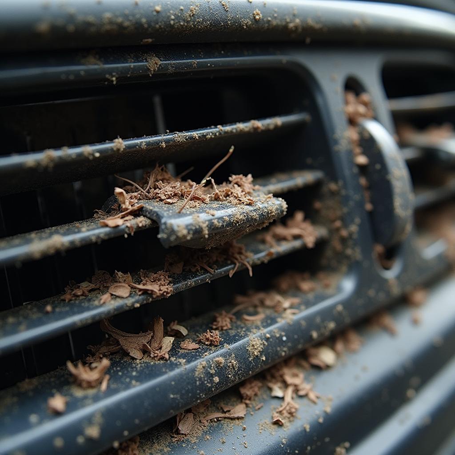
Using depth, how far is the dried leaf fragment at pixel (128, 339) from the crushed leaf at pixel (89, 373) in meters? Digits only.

0.012

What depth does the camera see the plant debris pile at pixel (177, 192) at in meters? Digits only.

0.128

